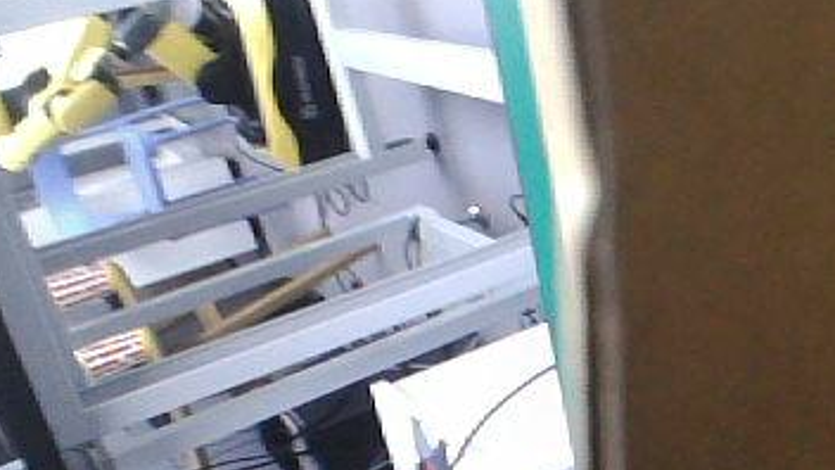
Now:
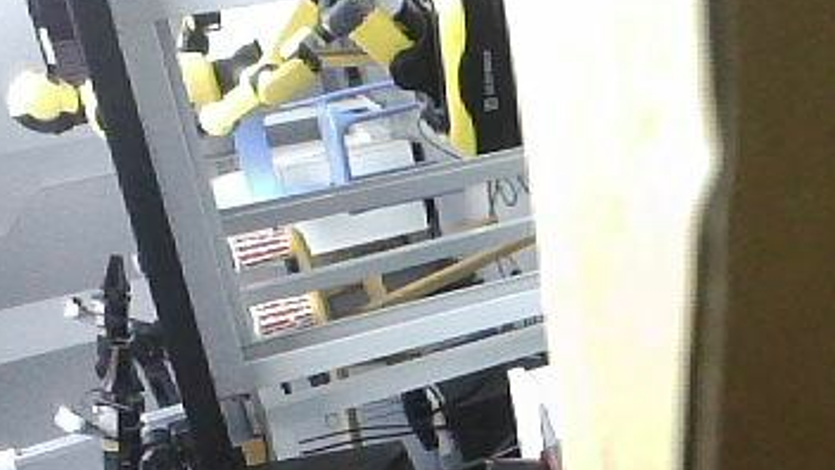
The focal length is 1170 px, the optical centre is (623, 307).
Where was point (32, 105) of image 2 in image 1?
out of view
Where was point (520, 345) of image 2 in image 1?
[375, 359]
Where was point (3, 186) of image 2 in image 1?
out of view
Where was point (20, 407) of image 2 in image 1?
out of view
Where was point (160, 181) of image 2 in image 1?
out of view
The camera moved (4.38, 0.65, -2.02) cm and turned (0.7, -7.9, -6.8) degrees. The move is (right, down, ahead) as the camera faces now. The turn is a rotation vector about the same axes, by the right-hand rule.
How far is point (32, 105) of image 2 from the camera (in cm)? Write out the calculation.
Match in image 1: out of view, so can't triangulate
Estimated depth ≈ 398.2 cm
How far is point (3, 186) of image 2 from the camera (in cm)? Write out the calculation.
Match in image 1: out of view, so can't triangulate
Estimated depth ≈ 490.9 cm
